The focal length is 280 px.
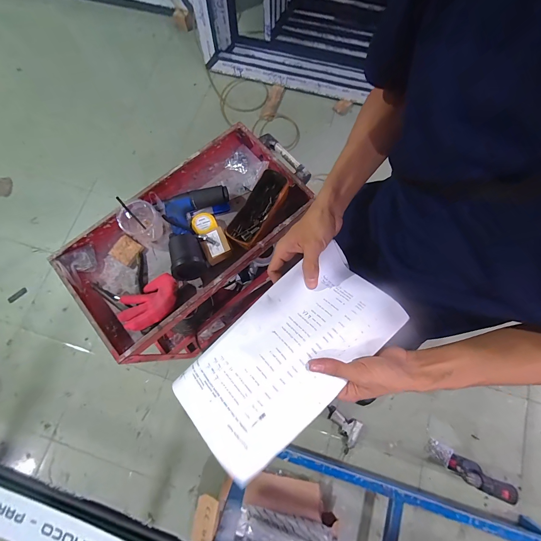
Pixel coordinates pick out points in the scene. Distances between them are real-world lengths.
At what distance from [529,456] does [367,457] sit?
0.661 meters

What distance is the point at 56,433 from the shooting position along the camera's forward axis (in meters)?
1.222

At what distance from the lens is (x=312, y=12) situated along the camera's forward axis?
1647 mm

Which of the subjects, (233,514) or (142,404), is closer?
(233,514)

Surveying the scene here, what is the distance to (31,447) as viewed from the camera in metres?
1.201

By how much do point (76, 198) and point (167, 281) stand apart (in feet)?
3.983

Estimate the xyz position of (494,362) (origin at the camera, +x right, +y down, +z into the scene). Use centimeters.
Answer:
(26.5, 10.8, 32.8)

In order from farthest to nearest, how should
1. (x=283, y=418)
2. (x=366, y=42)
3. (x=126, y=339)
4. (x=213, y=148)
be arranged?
(x=366, y=42) → (x=213, y=148) → (x=126, y=339) → (x=283, y=418)

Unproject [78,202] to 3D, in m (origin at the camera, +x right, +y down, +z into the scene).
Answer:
(-1.057, -0.373, 1.525)

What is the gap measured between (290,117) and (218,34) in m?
0.599

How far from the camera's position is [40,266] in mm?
1422

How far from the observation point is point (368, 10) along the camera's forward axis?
5.236 feet

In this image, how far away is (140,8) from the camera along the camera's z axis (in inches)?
69.12

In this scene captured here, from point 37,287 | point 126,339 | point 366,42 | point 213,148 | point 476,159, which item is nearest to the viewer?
point 476,159

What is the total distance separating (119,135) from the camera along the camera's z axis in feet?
5.228

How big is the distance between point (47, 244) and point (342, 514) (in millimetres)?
1880

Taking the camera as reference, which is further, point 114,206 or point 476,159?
point 114,206

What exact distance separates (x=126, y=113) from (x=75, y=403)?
1.569 metres

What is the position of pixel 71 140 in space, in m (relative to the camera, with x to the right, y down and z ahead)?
(-1.086, -0.709, 1.513)

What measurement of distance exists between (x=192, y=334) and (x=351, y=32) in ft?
6.082

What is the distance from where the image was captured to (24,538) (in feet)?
1.472

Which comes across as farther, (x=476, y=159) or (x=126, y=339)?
(x=126, y=339)

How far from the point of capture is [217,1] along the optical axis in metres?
1.411
